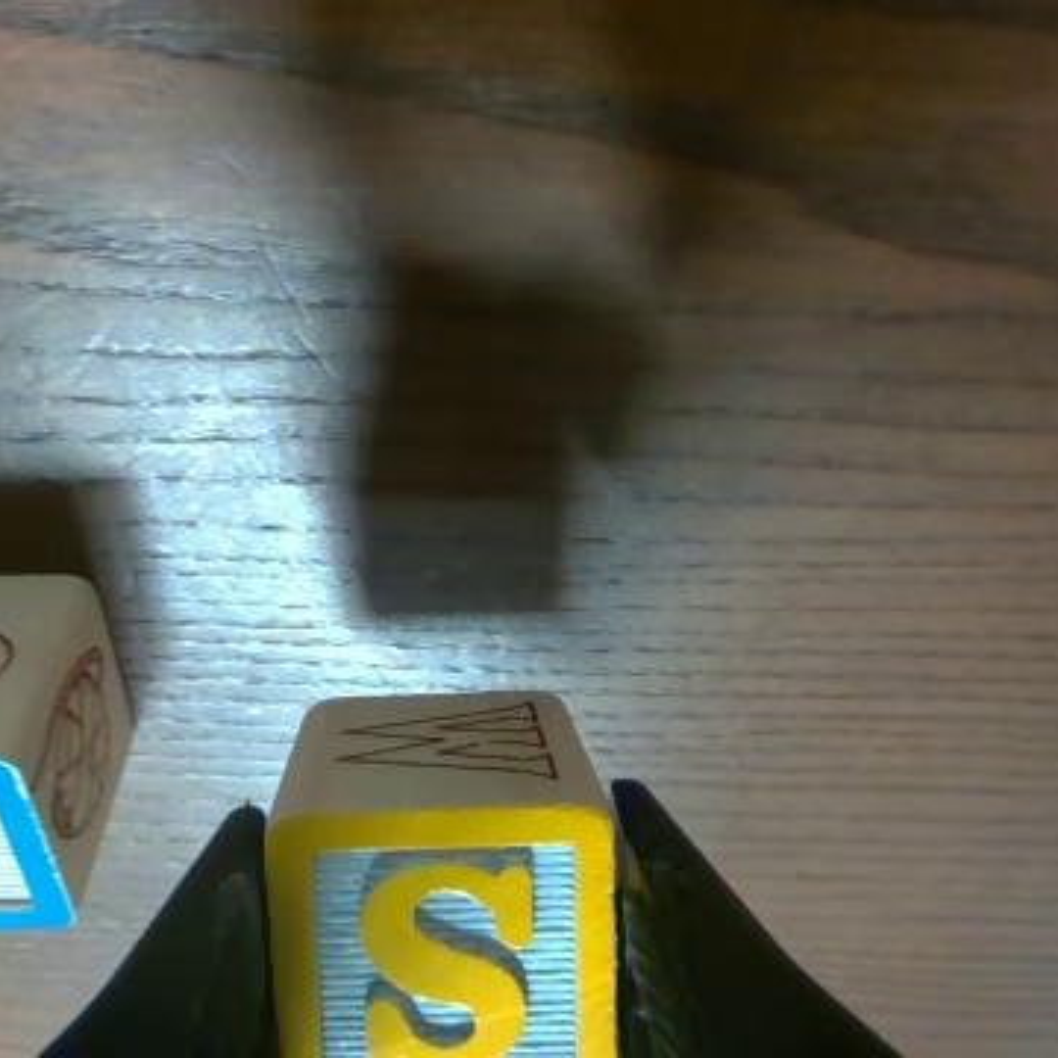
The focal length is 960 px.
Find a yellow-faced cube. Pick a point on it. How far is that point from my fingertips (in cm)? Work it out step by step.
Where the fingertips would meet: pixel (408, 874), depth ≈ 9.5 cm
Yellow-faced cube: pixel (442, 847), depth ≈ 8.0 cm
Ahead = object depth − fingertip depth = 8.0 − 9.5 = -1.5 cm
Right of the fingertips ≈ 0.3 cm
Down from the fingertips ≈ -0.8 cm
Straight-line distance = √(ahead² + right² + down²) = √((-1.5)² + 0.3² + (-0.8)²) = 1.7 cm
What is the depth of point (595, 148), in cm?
9.2
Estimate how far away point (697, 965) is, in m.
0.062
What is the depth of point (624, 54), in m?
0.087
